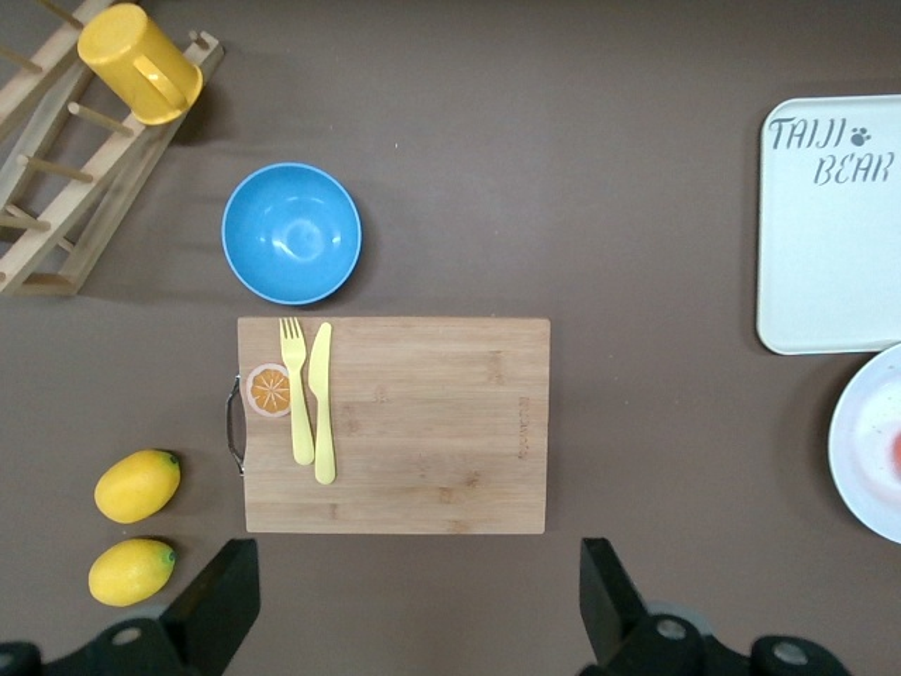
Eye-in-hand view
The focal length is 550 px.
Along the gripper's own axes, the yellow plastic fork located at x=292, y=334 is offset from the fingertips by 16 cm left, 4 cm up and 41 cm forward.
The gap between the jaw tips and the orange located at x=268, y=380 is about 45 cm.
